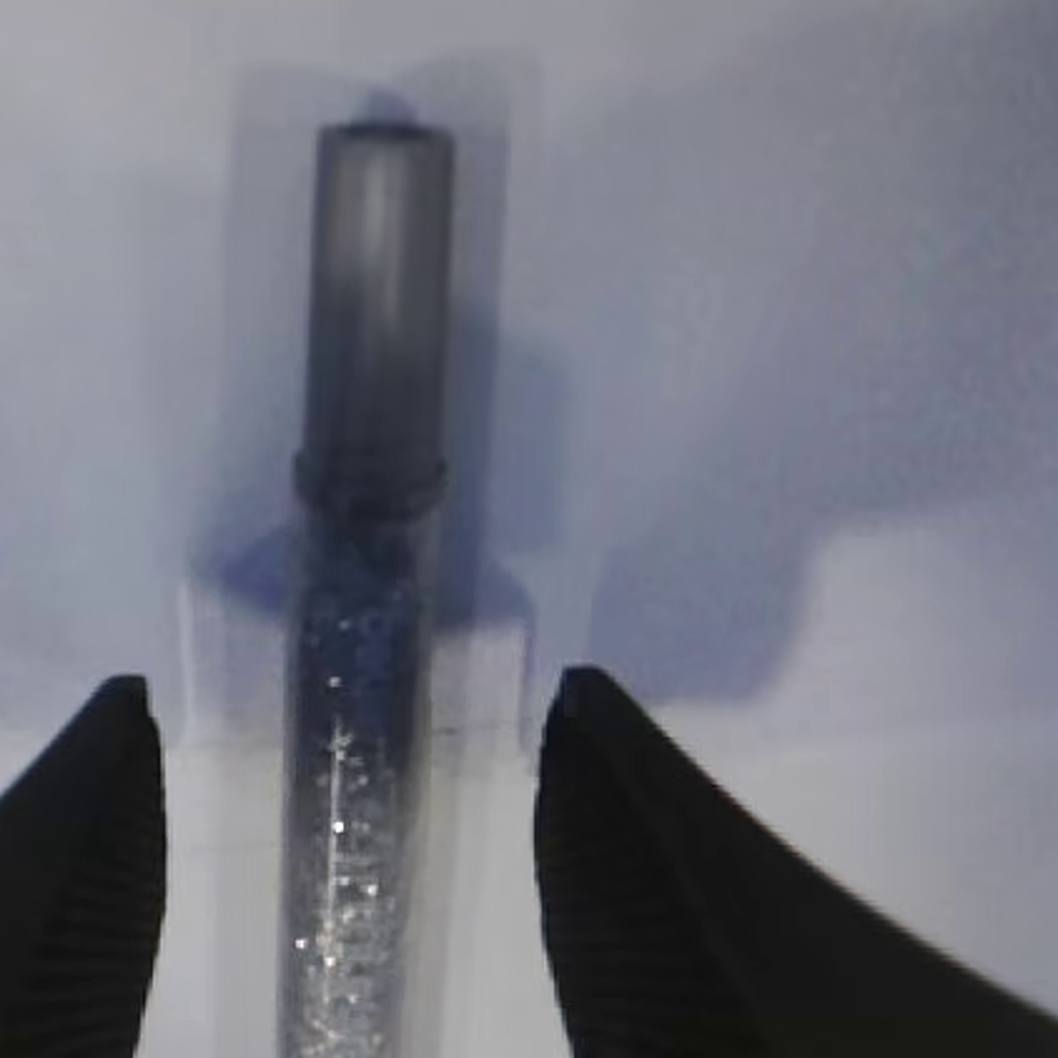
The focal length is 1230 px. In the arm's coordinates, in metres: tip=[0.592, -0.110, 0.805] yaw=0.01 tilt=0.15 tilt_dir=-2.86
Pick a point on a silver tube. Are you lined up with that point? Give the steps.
Silver tube: pixel (357, 848)
Spot straight below the gripper: (344, 708)
Error right in the picture: about 0.002 m
Error up in the picture: about -0.013 m
Picture right, in the arm's axes = (cos(yaw), sin(yaw)) = (cos(0.01), sin(0.01)) = (1.000, 0.010)
Picture up, in the arm's axes = (-sin(yaw), cos(yaw)) = (-0.010, 1.000)
Move = error right * picture right + error up * picture up = 0.002 * (1.000, 0.010) + (-0.013) * (-0.010, 1.000) = (0.002, -0.013) m
Target = tip + move = (0.592, -0.110) + (0.002, -0.013) = (0.594, -0.123) m
Distance to move = sqrt(0.002^2 + (-0.013)^2) = 0.013 m
Lined up (within 0.02 m)? 0.013 < 0.02, so yes
